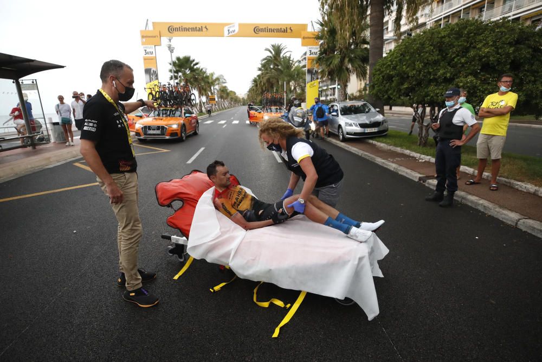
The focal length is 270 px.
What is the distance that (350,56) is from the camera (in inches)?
753

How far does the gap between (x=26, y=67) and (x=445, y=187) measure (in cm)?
1336

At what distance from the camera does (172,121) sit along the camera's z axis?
42.6 feet

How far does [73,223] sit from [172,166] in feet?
13.1

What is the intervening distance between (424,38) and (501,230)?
676 cm

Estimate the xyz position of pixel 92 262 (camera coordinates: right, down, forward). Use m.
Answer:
(-2.12, 0.97, 3.27)

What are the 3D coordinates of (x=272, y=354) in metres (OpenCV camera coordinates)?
(0.01, 1.28, 2.04)

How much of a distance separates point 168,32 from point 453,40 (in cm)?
2234

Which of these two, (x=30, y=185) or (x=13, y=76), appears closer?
(x=30, y=185)

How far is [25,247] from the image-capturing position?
3646 mm

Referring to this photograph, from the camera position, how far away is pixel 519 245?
347cm

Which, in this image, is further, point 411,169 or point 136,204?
point 411,169

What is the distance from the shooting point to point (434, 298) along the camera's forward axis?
2564 millimetres

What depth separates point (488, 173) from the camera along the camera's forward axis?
19.4 ft

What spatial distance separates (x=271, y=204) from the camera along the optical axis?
10.7ft

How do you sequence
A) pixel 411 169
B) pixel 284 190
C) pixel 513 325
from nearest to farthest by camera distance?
1. pixel 513 325
2. pixel 284 190
3. pixel 411 169

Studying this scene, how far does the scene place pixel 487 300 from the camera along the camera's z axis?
2520mm

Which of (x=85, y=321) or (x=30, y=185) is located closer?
(x=85, y=321)

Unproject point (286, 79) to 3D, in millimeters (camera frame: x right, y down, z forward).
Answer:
(2583, -16946, 45969)

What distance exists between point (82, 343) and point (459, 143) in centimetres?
553

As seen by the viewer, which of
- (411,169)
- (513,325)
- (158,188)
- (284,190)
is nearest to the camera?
(513,325)

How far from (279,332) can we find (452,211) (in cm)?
384

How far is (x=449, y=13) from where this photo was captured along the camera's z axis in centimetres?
3531
